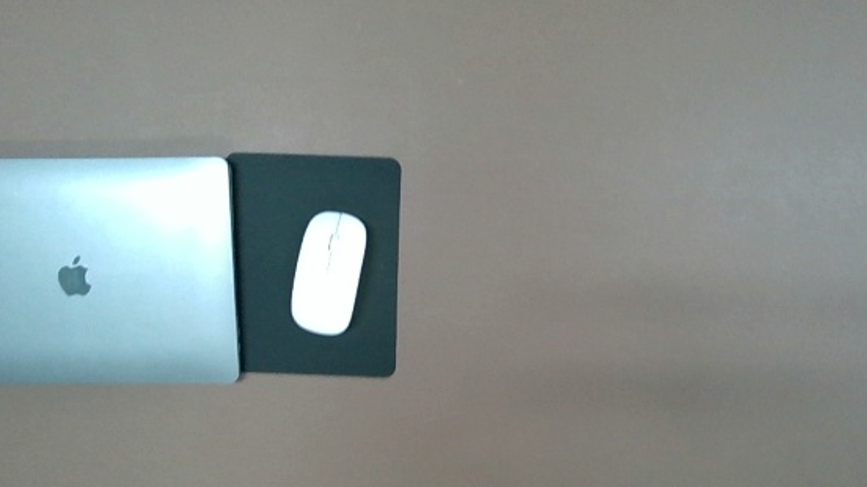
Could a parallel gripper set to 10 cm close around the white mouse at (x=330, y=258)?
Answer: Yes.
